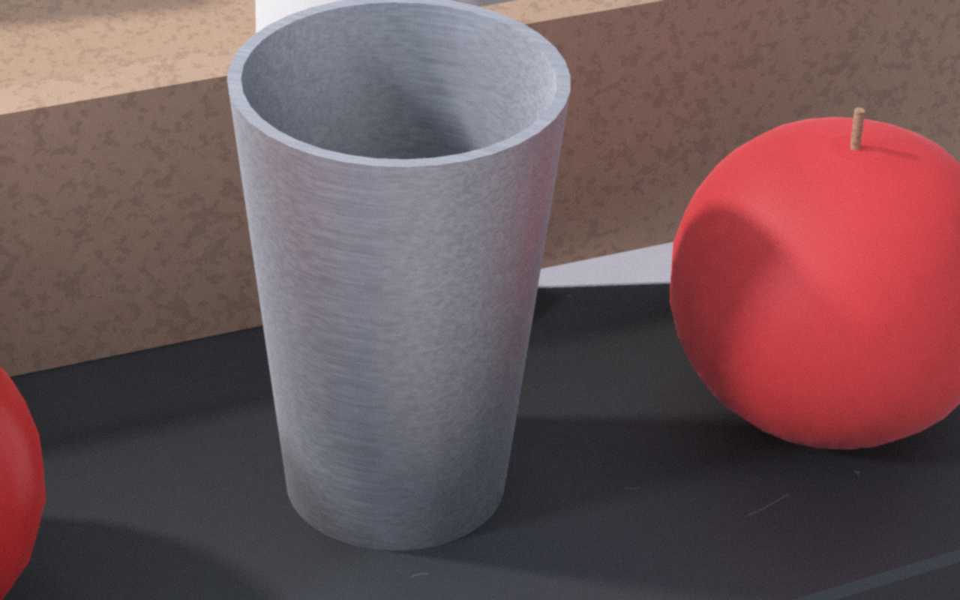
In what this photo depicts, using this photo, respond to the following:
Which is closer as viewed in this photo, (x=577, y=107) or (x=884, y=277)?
(x=884, y=277)

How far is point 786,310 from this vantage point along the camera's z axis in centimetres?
64.3

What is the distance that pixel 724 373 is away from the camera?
662mm

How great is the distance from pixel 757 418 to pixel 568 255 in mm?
101

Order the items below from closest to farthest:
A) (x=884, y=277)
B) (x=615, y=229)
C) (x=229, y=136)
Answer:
(x=884, y=277) → (x=229, y=136) → (x=615, y=229)

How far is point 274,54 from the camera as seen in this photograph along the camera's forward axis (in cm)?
62.8

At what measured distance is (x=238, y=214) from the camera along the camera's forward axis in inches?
27.70

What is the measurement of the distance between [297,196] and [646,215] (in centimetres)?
18.0

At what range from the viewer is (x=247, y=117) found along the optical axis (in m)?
0.595

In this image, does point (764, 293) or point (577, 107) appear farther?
point (577, 107)

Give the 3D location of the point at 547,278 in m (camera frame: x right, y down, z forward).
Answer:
(0.018, -0.006, 0.746)

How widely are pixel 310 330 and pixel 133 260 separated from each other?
97 millimetres

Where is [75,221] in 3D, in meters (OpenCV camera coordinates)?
(-0.098, -0.019, 0.686)

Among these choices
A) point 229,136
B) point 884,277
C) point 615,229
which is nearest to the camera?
point 884,277

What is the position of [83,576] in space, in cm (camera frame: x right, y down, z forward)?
(-9.0, 6.3, 64.1)

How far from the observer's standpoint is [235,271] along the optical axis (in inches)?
28.05

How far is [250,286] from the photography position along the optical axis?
71.7 cm

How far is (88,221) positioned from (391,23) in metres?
0.098

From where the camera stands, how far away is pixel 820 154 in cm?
65.7

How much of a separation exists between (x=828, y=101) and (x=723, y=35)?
0.139 ft

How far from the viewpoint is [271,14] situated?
754 millimetres

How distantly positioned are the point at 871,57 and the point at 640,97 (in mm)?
68

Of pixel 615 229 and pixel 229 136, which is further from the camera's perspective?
pixel 615 229
